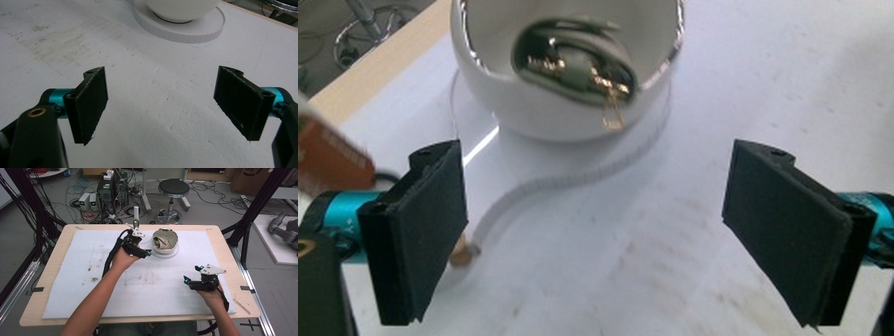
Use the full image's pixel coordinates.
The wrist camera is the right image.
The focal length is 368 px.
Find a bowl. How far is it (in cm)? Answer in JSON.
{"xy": [493, 32], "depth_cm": 22.8}
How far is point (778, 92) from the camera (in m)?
0.271
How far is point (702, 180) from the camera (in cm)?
23.6
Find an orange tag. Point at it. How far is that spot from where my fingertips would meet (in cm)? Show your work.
Where the fingertips would meet: pixel (594, 182), depth ≈ 11.4 cm
Orange tag: pixel (307, 159), depth ≈ 11.0 cm
Forward = object depth − fingertip depth = 11.0 − 11.4 = -0.4 cm
Right of the fingertips ≈ -8.7 cm
Down from the fingertips ≈ -0.7 cm
Distance = √(forward² + right² + down²) = √((-0.4)² + (-8.7)² + (-0.7)²) = 8.7 cm
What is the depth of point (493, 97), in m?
0.195
